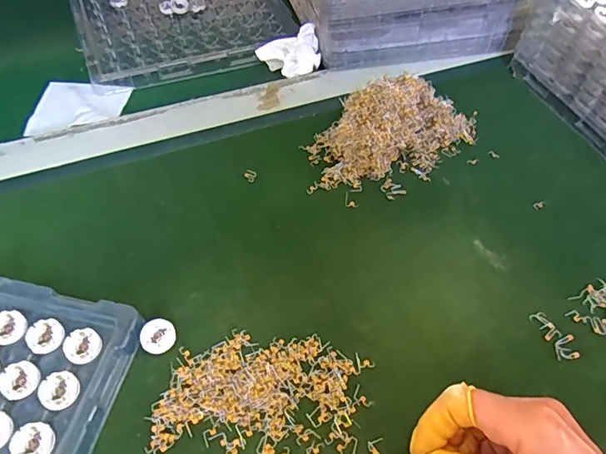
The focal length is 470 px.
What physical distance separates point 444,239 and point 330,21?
0.267 m

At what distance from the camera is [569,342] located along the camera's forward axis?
34.4 cm

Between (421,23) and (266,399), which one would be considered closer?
(266,399)

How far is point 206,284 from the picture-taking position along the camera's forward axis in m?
0.361

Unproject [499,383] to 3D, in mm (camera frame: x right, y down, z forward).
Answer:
(134, 108, 320)

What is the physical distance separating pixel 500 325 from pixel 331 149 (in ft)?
0.709

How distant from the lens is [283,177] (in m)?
0.429

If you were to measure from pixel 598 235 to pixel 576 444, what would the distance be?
0.780 feet

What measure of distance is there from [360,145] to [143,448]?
0.290 metres

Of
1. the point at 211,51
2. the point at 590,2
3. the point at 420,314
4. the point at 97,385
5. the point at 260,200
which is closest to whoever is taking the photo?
the point at 97,385

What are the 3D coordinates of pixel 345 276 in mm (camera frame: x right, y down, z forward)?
(34, 40, 372)

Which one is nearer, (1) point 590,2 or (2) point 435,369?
(2) point 435,369

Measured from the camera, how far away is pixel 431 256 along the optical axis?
1.272ft

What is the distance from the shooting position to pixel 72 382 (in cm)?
30.2

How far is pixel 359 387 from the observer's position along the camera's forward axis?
1.043 ft

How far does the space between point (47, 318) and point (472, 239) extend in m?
0.336

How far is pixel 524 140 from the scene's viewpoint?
0.474 m

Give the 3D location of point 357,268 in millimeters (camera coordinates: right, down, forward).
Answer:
(44, 33, 378)

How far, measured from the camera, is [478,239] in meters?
0.398

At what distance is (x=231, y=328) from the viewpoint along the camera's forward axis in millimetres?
341

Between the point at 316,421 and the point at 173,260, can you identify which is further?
the point at 173,260

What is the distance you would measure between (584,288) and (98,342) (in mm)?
369

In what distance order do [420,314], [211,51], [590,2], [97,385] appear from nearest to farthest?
[97,385] → [420,314] → [590,2] → [211,51]
